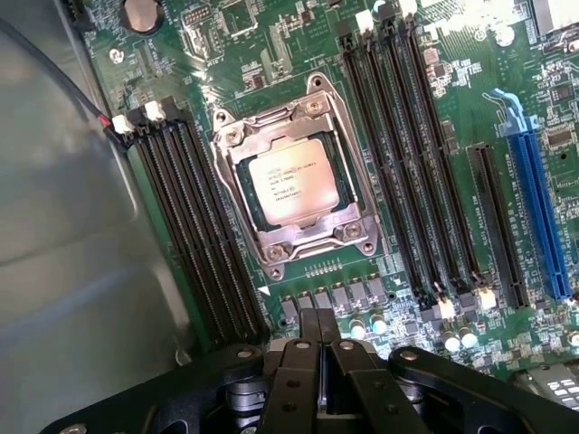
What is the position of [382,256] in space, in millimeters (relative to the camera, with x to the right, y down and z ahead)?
(53, 20, 201)

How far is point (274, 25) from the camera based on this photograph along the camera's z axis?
18.6 centimetres

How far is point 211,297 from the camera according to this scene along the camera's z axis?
0.220 meters

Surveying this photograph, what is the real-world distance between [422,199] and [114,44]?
0.192m

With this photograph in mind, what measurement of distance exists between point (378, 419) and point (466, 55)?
177 millimetres

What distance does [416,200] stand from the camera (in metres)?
0.189

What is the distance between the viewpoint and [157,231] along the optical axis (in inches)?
8.52

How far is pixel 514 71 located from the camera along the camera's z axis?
174 mm

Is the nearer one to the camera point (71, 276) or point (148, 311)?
point (71, 276)

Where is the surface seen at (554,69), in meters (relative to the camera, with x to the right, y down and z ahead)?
(0.129, -0.074, 0.172)

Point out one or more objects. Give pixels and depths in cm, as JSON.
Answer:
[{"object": "cpu", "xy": [289, 183], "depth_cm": 19.3}, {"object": "metal-framed socket", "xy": [355, 232], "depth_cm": 19.5}]

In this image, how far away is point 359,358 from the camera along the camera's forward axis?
0.102 m

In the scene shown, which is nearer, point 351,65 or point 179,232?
point 351,65

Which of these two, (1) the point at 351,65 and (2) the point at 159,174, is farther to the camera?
(2) the point at 159,174

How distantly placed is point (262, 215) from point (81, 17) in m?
0.148

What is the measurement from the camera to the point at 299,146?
0.619 ft

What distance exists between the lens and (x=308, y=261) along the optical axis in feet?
0.679

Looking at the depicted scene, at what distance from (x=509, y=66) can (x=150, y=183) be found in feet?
0.659
